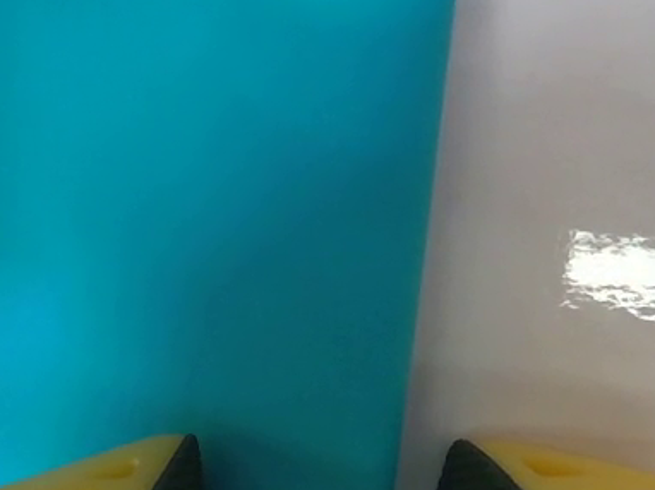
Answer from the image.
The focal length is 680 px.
Input: How far into the scene is the point at 222,148, counting from the camera? Measure in cm. Round it. Return JSON.
Output: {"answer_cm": 9}
Input: From where this photo was taken, how far away is the point at 463,122? Measure in cm. Round it. Return JSON.
Output: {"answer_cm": 9}
Input: Find the distance between the point at 479,451 and the camera. Measure in cm. Round it. Return JSON.
Output: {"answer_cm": 8}
Input: What's the camera depth reading for the point at 638,184? Measure in cm. Round it. Return JSON.
Output: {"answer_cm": 8}
Input: Calculate the distance from the point at 564,185 to the point at 479,451. Measure in cm. Round it. Return JSON.
Output: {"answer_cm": 3}
